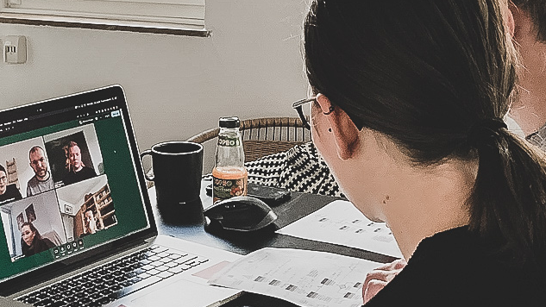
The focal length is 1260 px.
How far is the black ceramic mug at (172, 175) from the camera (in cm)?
230.1
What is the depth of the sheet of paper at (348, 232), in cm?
221.5
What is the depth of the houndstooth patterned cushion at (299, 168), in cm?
321.9
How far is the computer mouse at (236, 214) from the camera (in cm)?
220.3
